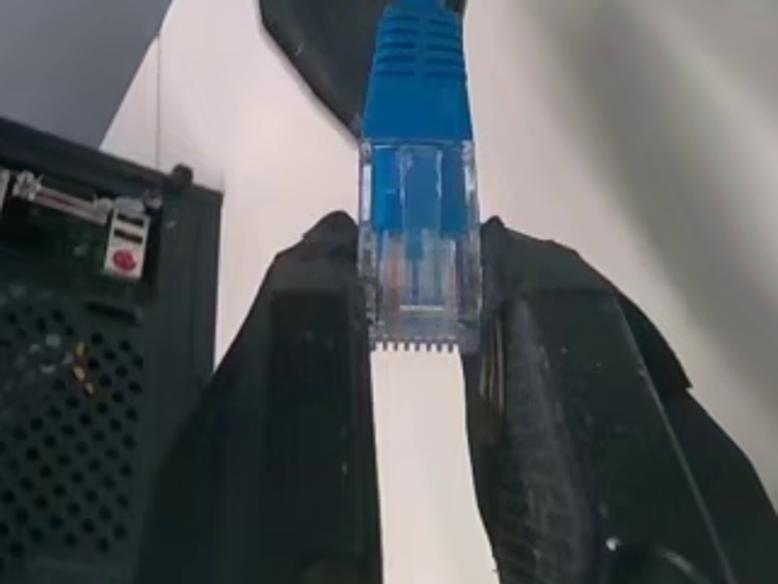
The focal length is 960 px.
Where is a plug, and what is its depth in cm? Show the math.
Position in the image: (420, 243)
Endpoints: (420, 6), (420, 345)
Size in the image = 345 - 6 = 339 px
Real size ≈ 3.1 cm
Distance = focal length × real size / size in the image = 960 × 3.1 / 339 = 8.8 cm
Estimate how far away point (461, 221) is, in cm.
8.6
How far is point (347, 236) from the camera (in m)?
0.092
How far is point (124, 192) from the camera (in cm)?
38.3
